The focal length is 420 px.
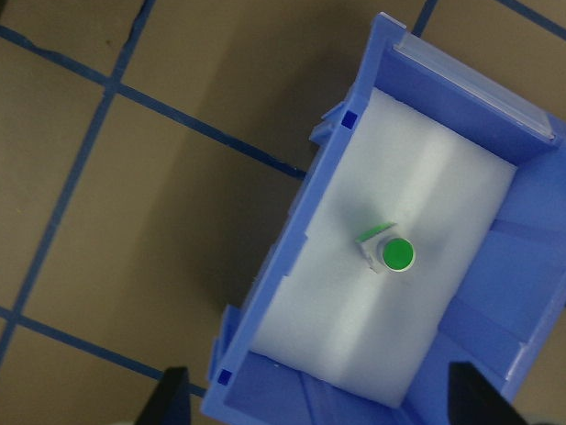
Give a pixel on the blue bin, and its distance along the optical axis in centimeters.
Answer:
(529,235), 36.0 centimeters

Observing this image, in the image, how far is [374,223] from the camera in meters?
0.40

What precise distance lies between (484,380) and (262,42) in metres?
0.35

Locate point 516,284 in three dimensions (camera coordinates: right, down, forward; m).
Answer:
(0.195, 0.060, 0.351)

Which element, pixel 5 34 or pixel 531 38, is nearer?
pixel 5 34

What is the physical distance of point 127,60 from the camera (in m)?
0.39

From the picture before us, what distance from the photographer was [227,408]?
0.29 m

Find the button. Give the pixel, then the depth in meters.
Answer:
(393, 251), 0.358 meters

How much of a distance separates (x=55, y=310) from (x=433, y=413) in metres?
0.37

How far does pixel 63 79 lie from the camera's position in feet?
1.27

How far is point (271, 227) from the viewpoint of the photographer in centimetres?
41.6

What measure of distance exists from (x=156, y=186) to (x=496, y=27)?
36.4 cm

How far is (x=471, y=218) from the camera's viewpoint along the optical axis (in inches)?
16.08

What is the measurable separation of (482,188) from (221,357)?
11.32 inches

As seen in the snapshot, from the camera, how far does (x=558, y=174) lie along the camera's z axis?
0.35m

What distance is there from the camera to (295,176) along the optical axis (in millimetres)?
412

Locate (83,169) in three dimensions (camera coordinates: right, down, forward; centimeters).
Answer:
(-18.6, -4.0, 39.7)
